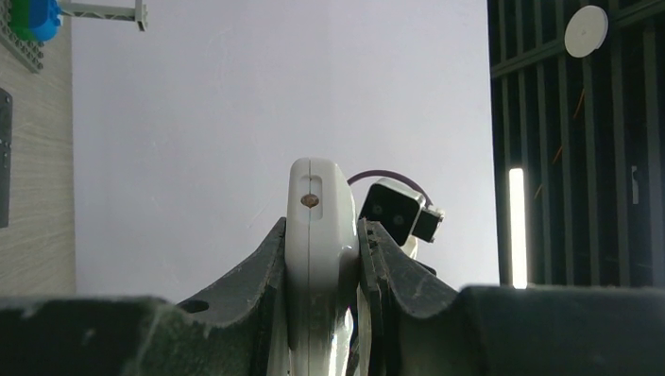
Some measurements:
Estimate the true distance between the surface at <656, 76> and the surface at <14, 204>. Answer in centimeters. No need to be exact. 247
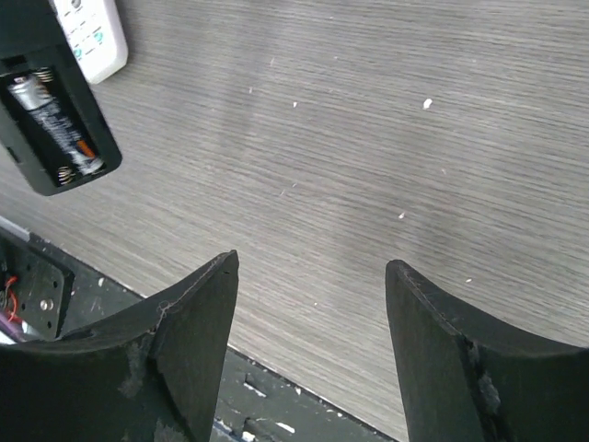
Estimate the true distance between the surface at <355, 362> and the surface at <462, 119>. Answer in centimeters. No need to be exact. 15
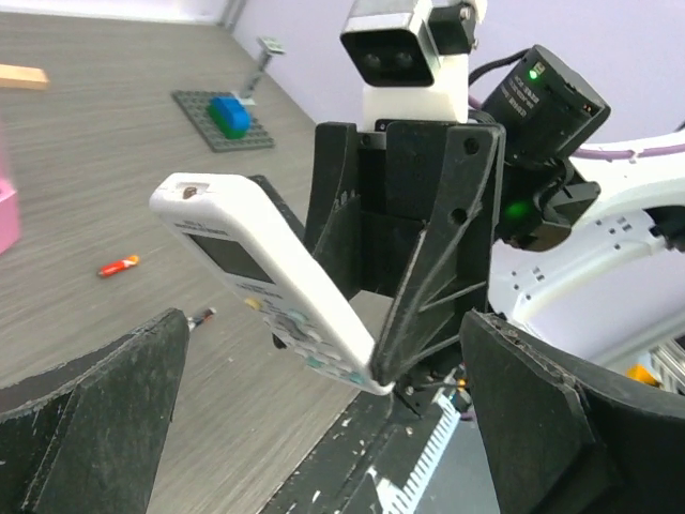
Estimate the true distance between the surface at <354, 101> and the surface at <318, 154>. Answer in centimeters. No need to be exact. 70
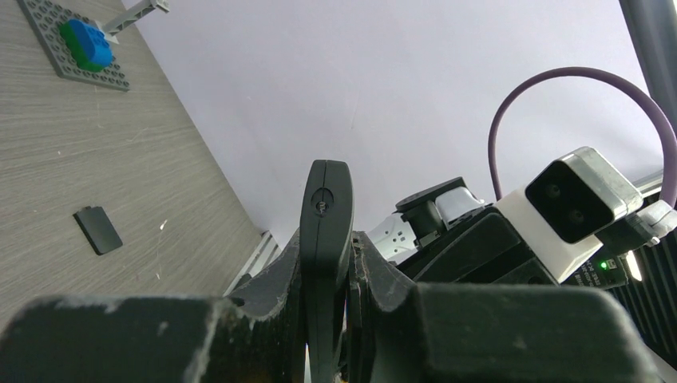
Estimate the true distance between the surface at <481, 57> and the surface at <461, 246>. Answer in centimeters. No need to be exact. 68
